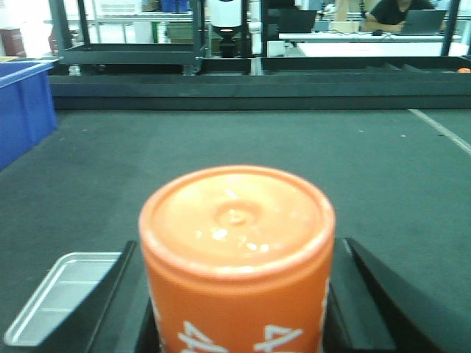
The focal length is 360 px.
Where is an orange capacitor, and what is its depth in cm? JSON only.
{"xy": [238, 237], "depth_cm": 7.8}
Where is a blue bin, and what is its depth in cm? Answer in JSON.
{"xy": [28, 120], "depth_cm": 82.8}
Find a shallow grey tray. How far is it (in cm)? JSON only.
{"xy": [76, 273], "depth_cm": 38.9}
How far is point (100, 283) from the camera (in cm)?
12.6
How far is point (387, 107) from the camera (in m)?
1.064
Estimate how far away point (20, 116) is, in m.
0.799
